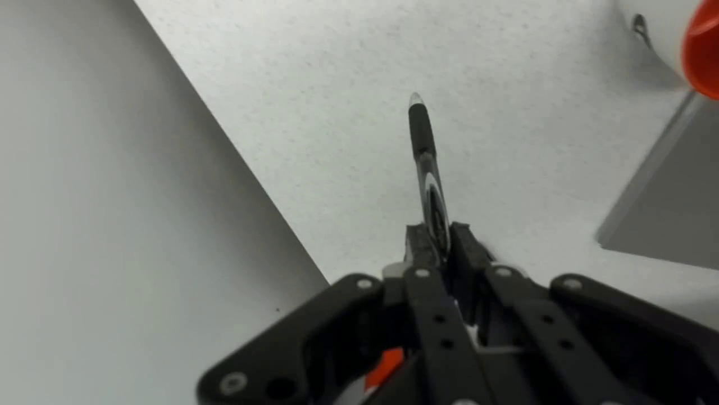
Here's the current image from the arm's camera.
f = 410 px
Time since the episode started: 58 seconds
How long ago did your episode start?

58 seconds ago

Give the depth of the pen at (429, 166) relative to the camera. (in centimetres) A rough figure will do. Digits only.

17

Which is the more faraway one, point (277, 18) or point (356, 280)?

point (277, 18)

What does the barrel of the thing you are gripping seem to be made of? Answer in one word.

Plastic

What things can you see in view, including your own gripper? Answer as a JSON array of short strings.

["pen", "black gripper", "white speckled surface", "white and orange object", "grey panel"]

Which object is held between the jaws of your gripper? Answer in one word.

Pen

